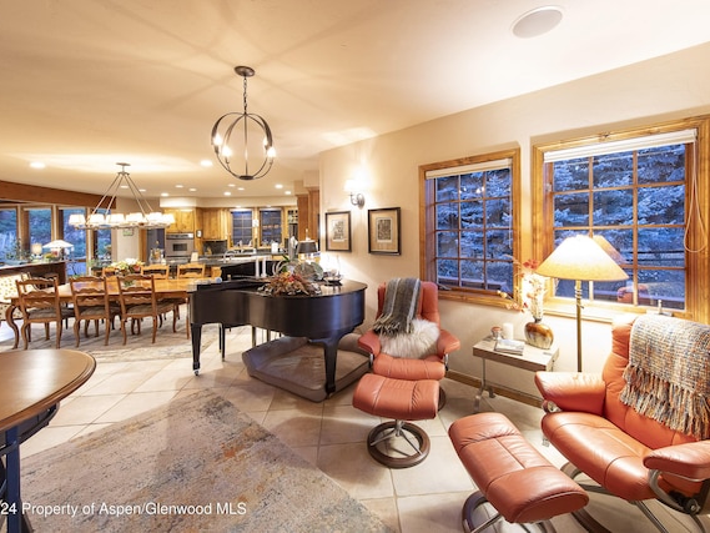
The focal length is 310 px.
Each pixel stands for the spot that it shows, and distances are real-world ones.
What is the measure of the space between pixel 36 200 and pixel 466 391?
8.72 meters

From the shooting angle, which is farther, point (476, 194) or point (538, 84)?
point (476, 194)

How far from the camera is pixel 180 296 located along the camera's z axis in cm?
458

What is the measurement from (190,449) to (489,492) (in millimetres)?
1934

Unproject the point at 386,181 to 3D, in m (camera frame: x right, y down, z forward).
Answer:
(0.38, -1.00, 3.62)

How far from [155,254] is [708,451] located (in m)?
9.01

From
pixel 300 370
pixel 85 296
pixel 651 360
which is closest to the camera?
pixel 651 360

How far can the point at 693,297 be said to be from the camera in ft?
6.31

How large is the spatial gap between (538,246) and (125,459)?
11.1 ft

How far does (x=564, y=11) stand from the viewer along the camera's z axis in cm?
158

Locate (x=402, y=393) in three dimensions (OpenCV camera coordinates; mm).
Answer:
(315, 827, 1992)

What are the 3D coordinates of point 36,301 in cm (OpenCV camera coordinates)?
(-412, 46, 425)

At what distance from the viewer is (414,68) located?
2.16 m

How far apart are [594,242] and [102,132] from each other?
4.80m

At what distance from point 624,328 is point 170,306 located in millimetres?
5213

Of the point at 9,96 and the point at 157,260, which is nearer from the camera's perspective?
the point at 9,96

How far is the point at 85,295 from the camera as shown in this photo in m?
4.33

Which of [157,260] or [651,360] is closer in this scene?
[651,360]

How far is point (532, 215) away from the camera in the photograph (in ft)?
8.35

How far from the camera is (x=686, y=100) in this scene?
1882 mm

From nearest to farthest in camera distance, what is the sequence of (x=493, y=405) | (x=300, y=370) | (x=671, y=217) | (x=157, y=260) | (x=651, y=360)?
(x=651, y=360) → (x=671, y=217) → (x=493, y=405) → (x=300, y=370) → (x=157, y=260)

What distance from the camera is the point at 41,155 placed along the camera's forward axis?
443cm

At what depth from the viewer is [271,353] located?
3591 millimetres
